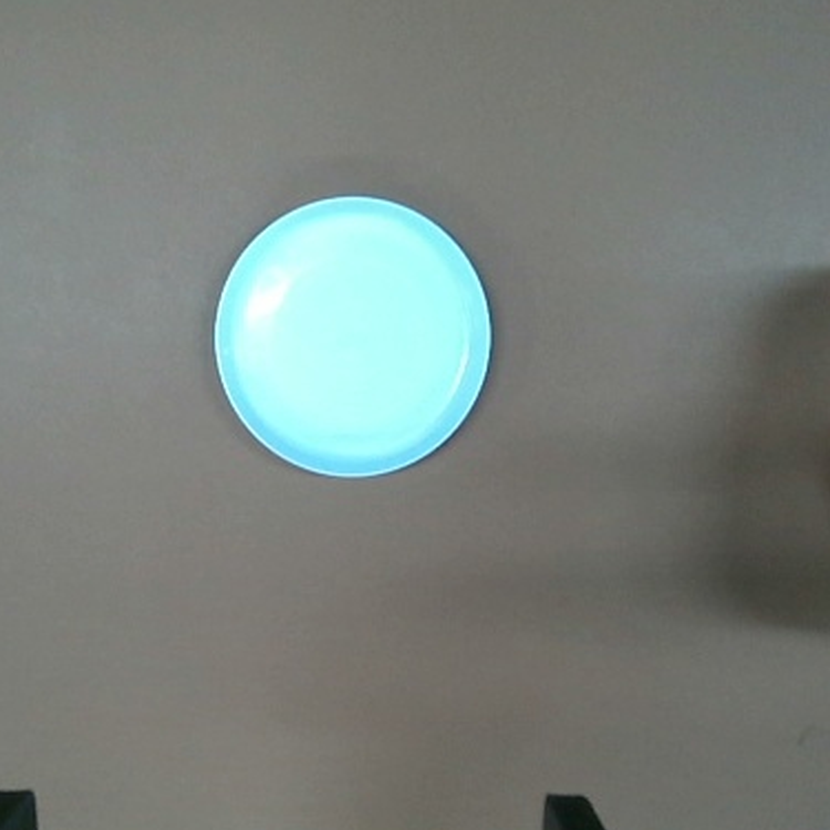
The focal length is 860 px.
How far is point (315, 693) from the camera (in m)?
0.645
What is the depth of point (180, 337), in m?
0.596
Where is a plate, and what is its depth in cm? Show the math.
Position in the image: (353, 308)
Opposite edges: (353, 198), (353, 476)
Span in the image = 476 - 198 = 278 px
True span ≈ 18.5 cm
Depth = focal length * true span / span in the image = 860 * 18.5 / 278 = 57.2 cm
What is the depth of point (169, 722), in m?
0.653
